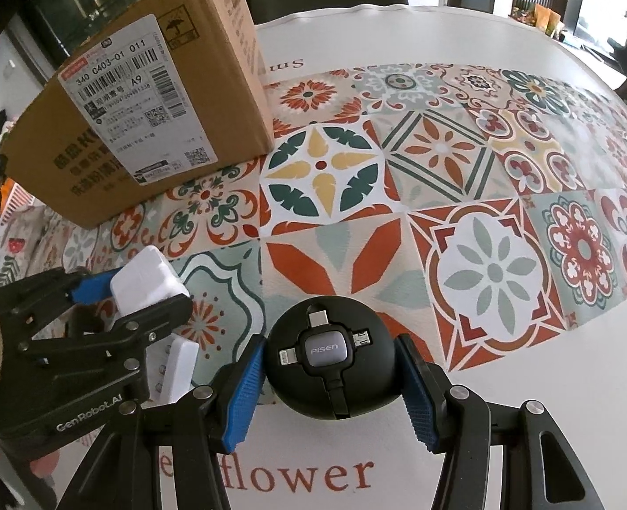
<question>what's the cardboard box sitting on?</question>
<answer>the table with the patterned cover</answer>
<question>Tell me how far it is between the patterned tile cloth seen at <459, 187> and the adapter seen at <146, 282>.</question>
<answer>About 20.8 centimetres</answer>
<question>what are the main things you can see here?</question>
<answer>cardboard box, round black gadget, white plastic items, patterned tablecloth, grippers</answer>
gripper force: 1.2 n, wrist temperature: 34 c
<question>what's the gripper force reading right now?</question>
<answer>the gripper force is reading 1.2 n.</answer>
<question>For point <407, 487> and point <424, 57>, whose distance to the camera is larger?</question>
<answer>Point <424, 57></answer>
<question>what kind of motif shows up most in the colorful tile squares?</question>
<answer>floral</answer>
